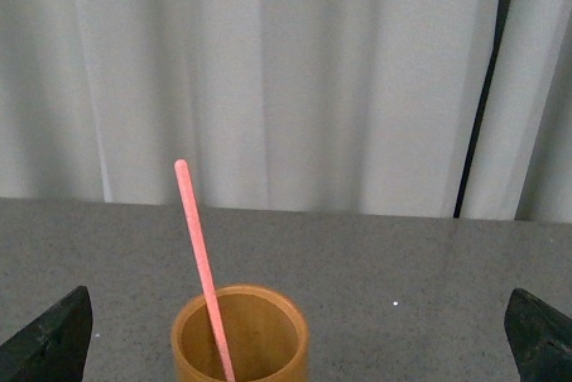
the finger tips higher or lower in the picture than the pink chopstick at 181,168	lower
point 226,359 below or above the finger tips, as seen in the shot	below
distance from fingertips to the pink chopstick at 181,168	21.1 centimeters
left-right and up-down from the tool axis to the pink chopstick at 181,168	left by 4.9 centimeters, down by 7.2 centimeters
